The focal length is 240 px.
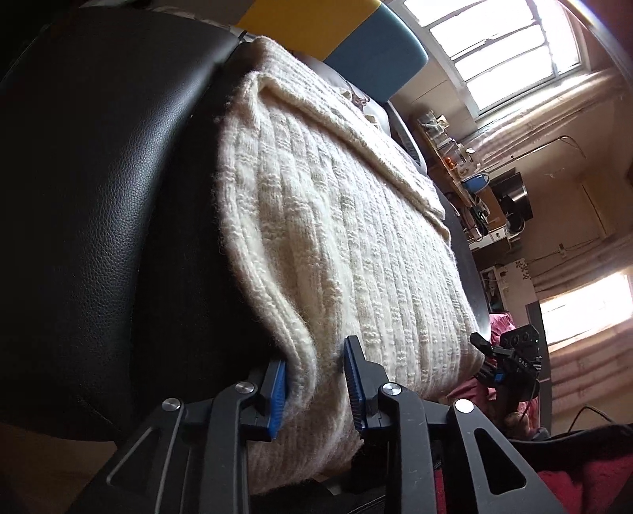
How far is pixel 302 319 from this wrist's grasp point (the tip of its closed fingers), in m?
0.02

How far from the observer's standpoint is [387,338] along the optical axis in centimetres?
17.2

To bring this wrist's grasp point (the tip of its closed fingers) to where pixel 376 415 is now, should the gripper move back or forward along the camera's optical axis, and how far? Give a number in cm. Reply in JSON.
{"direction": "back", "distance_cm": 5.6}

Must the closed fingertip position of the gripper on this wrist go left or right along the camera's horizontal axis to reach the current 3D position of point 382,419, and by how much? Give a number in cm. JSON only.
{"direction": "right", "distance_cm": 2.3}

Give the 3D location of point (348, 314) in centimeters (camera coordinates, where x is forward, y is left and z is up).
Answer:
(14.3, -1.9, -2.3)

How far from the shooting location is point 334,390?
0.404 feet

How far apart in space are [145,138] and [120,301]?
10.9 cm

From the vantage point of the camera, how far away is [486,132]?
119.1cm

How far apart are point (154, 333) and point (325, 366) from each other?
0.292ft

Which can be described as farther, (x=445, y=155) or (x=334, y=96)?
(x=445, y=155)

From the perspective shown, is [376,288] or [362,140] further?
[362,140]

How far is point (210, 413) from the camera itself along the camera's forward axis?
0.229 feet

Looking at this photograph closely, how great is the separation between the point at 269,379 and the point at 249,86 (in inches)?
8.33

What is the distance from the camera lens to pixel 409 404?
0.07m

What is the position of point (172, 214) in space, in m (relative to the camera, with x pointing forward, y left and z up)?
(0.120, 0.083, 0.036)

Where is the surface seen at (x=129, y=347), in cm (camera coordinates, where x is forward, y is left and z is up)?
(8.7, 8.9, -3.3)

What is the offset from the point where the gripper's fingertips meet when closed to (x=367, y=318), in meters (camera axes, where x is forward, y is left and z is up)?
(0.033, -0.036, 0.007)

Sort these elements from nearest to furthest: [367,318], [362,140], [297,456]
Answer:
1. [297,456]
2. [367,318]
3. [362,140]

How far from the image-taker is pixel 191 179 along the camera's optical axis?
0.425 ft

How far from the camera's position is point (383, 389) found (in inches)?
3.16

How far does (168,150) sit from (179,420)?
16.1 centimetres

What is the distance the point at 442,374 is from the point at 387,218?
180mm

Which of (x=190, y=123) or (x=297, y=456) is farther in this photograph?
(x=190, y=123)

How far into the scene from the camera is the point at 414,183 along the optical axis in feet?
1.18

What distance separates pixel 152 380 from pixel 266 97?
0.23 m

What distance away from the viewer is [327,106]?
0.23 metres

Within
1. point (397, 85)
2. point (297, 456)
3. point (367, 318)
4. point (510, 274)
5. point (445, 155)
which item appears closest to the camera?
point (297, 456)
